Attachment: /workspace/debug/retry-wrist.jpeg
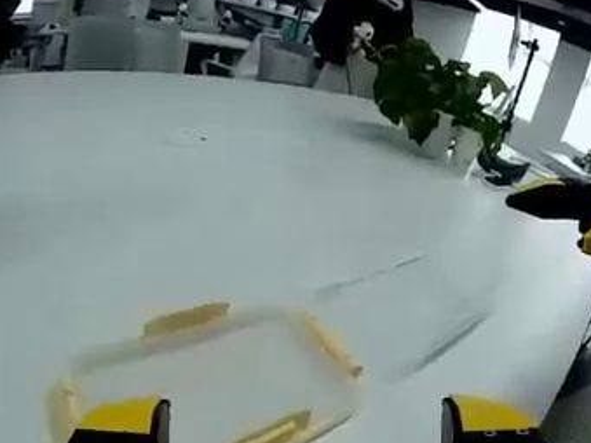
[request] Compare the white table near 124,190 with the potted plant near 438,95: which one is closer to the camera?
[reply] white table
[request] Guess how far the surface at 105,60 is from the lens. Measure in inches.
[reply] 47.3
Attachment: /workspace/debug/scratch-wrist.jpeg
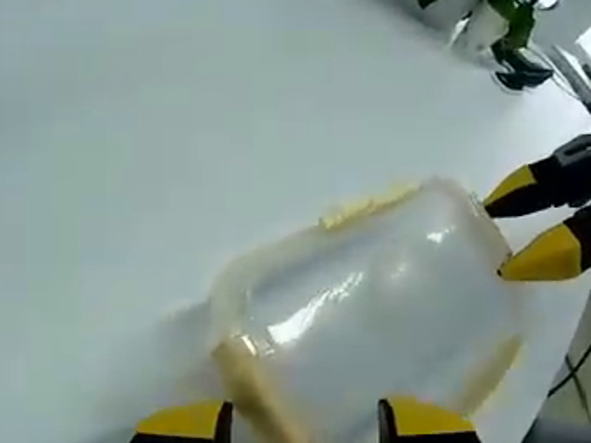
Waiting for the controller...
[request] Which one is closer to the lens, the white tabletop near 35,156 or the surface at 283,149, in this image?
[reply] white tabletop near 35,156
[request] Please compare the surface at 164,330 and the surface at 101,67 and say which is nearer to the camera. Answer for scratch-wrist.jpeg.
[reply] surface at 164,330
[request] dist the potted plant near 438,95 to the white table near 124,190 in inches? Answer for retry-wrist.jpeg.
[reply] 28.4
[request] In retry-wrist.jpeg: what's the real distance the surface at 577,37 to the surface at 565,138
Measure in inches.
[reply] 70.4
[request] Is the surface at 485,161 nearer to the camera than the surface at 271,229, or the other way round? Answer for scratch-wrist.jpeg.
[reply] surface at 271,229
